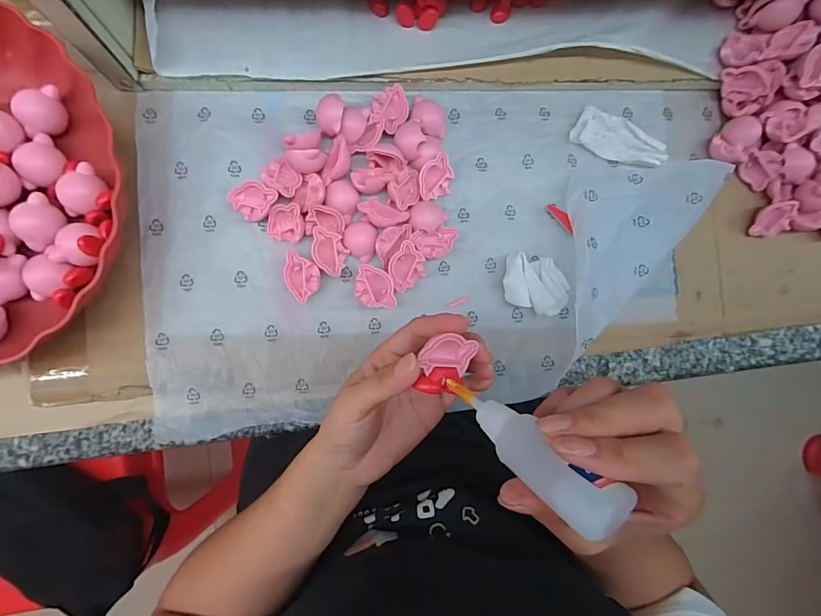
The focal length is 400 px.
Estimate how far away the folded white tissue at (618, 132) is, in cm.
33.1
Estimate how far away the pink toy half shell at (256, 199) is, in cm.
29.8
